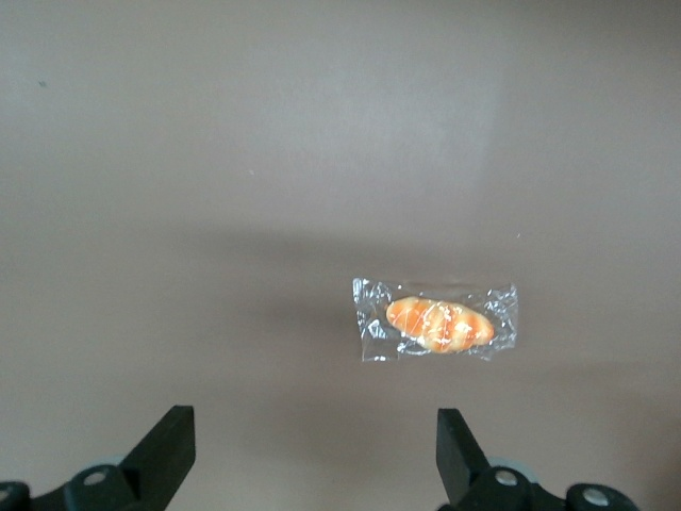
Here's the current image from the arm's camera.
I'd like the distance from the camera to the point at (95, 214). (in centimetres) 49.5
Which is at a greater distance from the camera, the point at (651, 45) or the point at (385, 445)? point at (385, 445)
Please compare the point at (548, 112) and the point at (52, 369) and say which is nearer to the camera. point at (548, 112)
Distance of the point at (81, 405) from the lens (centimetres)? 54.9
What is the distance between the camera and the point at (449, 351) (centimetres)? 50.1
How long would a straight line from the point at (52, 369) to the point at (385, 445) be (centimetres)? 45.2
